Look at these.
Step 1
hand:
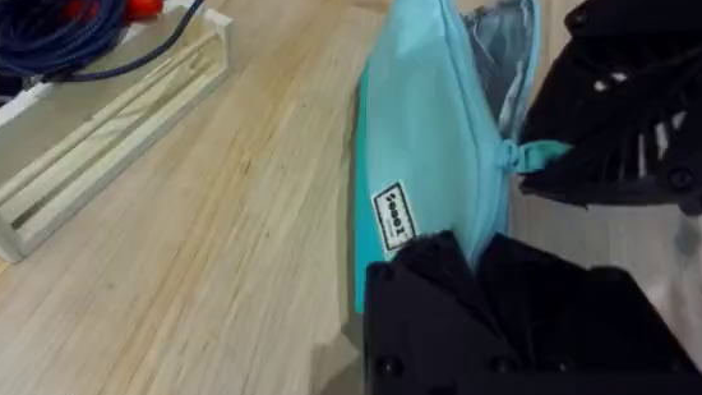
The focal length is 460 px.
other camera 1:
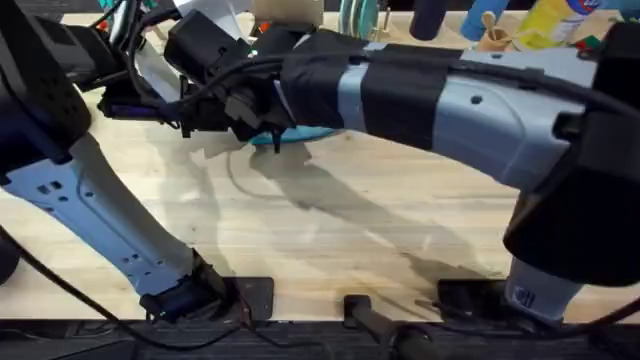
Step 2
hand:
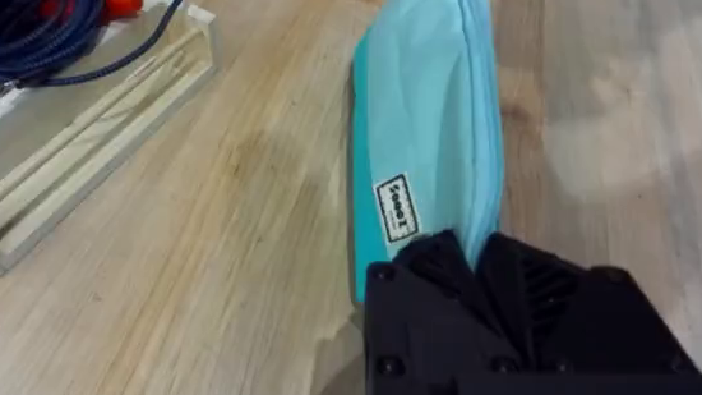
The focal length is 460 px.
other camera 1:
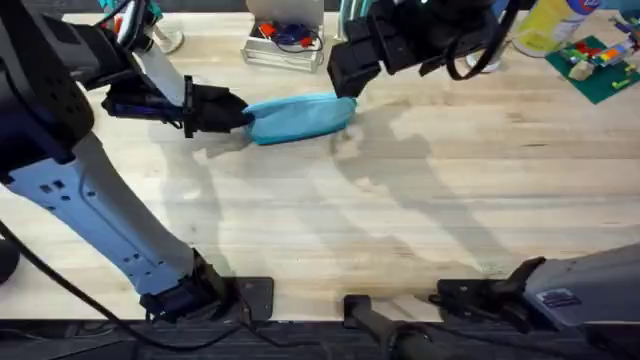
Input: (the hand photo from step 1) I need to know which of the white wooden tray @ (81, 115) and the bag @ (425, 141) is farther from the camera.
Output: the white wooden tray
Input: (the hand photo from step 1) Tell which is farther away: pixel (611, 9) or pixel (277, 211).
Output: pixel (277, 211)
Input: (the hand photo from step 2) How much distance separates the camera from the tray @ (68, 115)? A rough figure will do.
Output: 26 centimeters
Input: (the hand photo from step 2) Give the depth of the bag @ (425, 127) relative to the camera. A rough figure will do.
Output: 21 centimeters
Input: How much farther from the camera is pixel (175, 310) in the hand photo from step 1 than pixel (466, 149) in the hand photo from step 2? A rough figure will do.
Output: 4 centimeters
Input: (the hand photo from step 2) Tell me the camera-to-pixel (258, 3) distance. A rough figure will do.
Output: 37 centimeters
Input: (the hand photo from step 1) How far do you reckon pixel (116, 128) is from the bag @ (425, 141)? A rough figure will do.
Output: 18 centimeters
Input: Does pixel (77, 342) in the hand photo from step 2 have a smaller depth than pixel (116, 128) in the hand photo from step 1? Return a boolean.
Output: true
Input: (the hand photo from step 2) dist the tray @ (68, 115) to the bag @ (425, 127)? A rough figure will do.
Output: 20 centimeters
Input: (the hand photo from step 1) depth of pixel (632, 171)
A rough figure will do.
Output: 16 centimeters
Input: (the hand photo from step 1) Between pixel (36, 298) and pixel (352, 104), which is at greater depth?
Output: pixel (352, 104)
